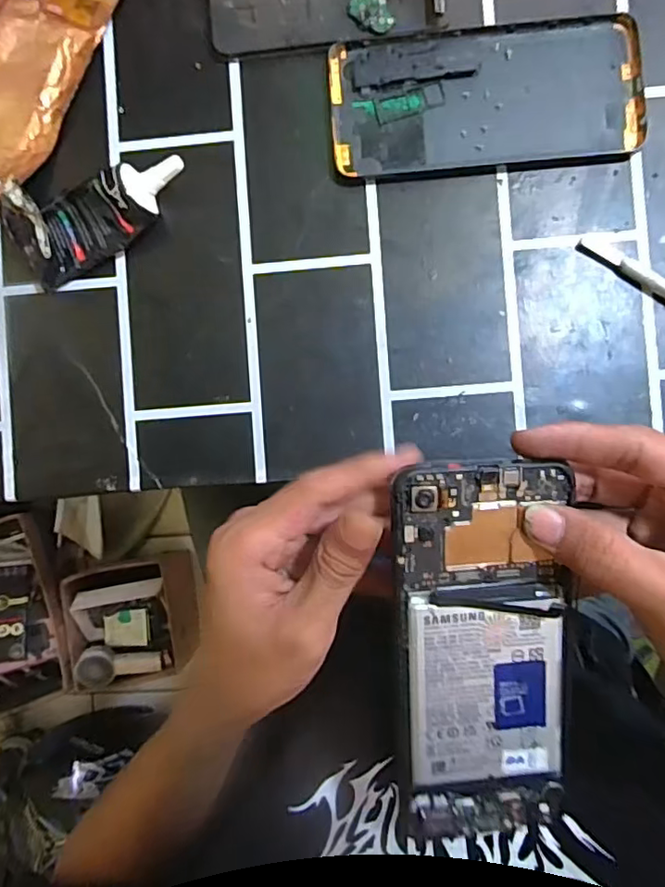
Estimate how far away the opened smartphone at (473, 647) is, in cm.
23.5
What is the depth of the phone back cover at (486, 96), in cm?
30.7
